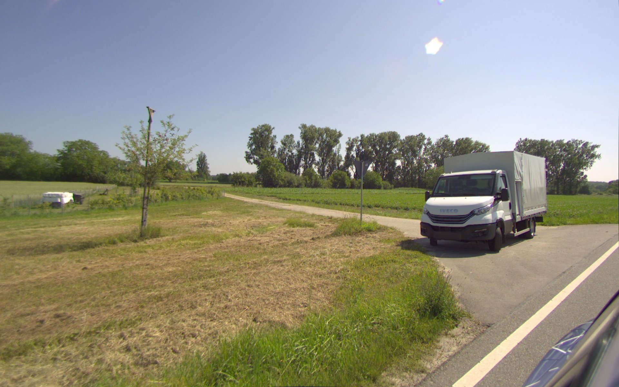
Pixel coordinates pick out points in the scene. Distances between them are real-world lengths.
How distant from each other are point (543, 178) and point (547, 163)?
1.08 meters

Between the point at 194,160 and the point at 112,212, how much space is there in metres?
13.2

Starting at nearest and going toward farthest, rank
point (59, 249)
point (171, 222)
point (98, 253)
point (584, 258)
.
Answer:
1. point (584, 258)
2. point (98, 253)
3. point (59, 249)
4. point (171, 222)

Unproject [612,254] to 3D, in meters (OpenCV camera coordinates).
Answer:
(7.41, 1.51, 7.72)

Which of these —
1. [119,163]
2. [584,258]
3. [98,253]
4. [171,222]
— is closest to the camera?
[584,258]

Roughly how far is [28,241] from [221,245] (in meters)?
7.06

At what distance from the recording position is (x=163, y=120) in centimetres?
1069

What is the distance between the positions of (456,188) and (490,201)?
2.28 m

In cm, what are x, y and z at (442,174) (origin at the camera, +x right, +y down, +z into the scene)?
(434, -47, 1011)

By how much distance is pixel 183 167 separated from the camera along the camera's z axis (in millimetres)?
11445

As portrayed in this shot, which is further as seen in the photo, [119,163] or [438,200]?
[119,163]

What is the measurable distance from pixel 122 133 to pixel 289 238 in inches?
242

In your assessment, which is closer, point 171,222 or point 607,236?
point 607,236

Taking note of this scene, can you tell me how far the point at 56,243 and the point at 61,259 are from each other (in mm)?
2928

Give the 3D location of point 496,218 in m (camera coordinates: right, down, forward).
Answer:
(4.94, 0.70, 8.30)

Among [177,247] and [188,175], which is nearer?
[177,247]

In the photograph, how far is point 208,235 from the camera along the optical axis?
11631 mm

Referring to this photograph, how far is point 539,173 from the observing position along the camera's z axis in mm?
11261

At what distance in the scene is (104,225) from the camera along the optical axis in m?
15.6

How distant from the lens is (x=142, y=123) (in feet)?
34.1

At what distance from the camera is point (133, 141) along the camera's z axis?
996 centimetres

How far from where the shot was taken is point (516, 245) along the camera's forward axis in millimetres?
9332

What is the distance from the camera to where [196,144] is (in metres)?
11.6
